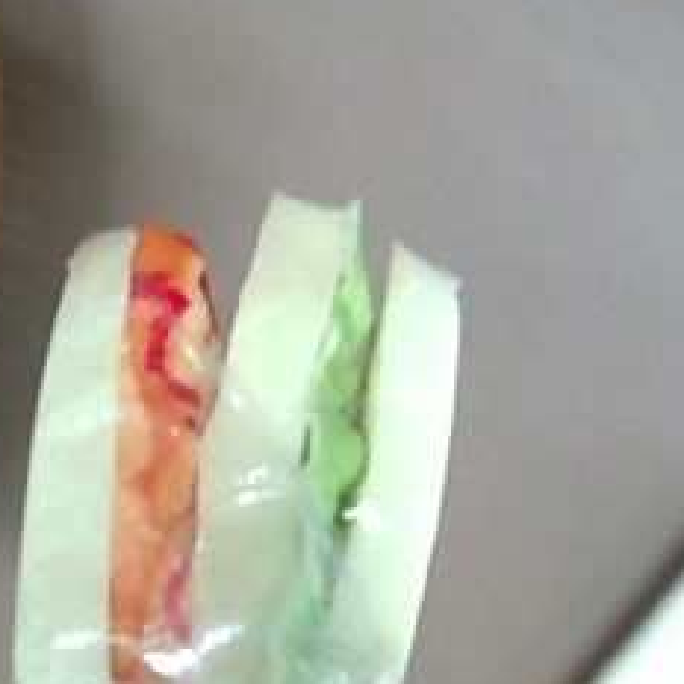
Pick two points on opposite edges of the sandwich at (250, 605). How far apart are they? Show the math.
True span ~ 3.8 cm
Edge pixels: (18, 575), (413, 627)
Span in the image = sqrt((413 - 18)**2 + (627 - 575)**2) = 398 px
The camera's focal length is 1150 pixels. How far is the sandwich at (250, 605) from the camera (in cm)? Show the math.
Distance = focal length * true span / span in the image = 1150 * 3.8 / 398 = 11.0 cm
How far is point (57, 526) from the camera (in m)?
0.107
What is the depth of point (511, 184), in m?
0.362
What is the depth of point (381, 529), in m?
0.112
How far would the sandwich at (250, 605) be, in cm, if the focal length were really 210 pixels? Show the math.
Distance = focal length * true span / span in the image = 210 * 3.8 / 398 = 2.0 cm
